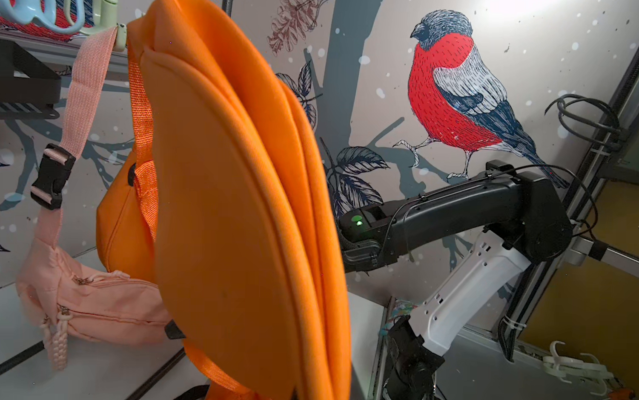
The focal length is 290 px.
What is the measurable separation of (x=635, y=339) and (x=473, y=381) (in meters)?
0.402

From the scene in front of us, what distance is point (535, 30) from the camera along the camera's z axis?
558mm

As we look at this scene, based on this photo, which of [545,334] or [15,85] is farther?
[545,334]

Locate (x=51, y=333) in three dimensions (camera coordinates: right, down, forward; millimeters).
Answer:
(-344, 161, 371)

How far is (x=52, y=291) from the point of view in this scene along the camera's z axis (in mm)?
353

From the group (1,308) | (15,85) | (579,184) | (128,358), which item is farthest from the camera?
(579,184)

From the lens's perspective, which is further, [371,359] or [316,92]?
[316,92]

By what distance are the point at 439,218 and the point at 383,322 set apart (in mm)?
439

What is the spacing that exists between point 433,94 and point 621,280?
56.9 centimetres

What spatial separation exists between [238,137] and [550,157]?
0.752 metres

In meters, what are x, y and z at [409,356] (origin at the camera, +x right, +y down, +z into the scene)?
(0.142, 0.229, 0.441)

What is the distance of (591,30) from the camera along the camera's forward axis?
21.13 inches

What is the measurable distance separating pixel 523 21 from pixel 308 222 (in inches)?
28.18

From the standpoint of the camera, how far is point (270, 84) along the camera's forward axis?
0.248 ft

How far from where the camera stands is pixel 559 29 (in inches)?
21.60

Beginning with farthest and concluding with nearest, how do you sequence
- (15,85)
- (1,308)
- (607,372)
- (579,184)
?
(607,372) → (579,184) → (1,308) → (15,85)

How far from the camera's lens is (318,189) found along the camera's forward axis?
0.069 meters

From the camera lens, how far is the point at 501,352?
702 mm

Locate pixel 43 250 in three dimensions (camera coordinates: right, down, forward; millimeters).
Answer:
(-330, 57, 348)

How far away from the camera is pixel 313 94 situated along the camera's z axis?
0.717m

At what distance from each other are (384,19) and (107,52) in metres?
0.519

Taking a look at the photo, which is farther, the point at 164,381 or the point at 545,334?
the point at 545,334

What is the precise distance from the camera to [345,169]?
0.741 m
